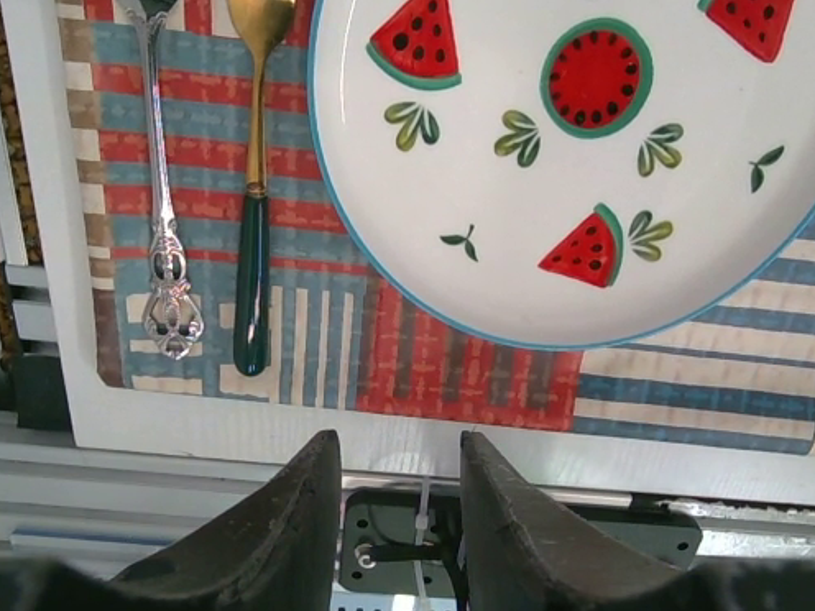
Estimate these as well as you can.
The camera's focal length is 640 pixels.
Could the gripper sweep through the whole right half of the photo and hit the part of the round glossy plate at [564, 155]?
yes
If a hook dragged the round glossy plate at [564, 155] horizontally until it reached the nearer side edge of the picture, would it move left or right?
right
